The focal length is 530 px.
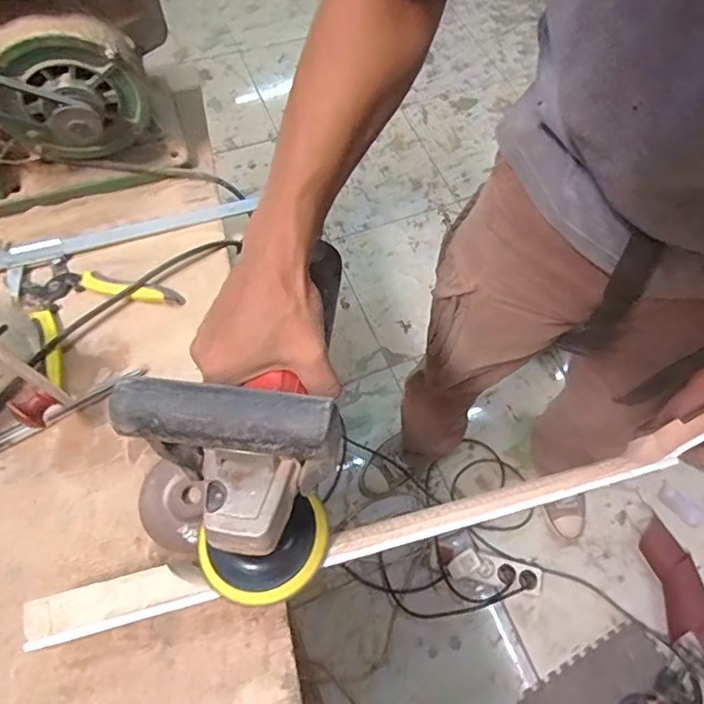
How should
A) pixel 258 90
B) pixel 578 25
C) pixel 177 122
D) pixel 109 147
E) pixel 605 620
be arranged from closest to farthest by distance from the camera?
1. pixel 578 25
2. pixel 109 147
3. pixel 177 122
4. pixel 605 620
5. pixel 258 90

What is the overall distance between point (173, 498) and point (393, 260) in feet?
3.446

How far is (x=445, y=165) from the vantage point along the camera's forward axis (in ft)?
5.070

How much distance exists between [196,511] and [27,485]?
0.499 ft

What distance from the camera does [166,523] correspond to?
45.8 centimetres

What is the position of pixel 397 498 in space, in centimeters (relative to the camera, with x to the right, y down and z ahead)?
(9.8, 31.2, 115.8)

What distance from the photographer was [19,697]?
0.408 meters

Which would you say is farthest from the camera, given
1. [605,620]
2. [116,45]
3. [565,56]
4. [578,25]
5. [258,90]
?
[258,90]

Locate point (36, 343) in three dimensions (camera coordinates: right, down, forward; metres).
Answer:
(-0.309, -0.010, 0.522)

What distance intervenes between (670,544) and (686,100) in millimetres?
1148

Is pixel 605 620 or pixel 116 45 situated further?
pixel 605 620

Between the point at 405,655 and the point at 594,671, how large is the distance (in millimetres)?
368

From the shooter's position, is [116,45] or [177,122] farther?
[177,122]

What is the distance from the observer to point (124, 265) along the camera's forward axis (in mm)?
553

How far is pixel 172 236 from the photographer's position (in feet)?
1.881

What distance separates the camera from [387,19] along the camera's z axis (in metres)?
0.353

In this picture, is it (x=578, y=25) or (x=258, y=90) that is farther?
(x=258, y=90)

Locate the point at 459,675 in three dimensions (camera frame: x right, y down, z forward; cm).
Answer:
(20.6, 61.7, 104.5)

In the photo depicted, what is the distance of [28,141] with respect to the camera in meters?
0.510

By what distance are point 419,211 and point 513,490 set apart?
116.0cm

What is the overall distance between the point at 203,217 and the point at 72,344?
0.192m

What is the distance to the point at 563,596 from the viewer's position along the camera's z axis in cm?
110.8

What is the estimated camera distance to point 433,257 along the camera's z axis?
4.617 feet
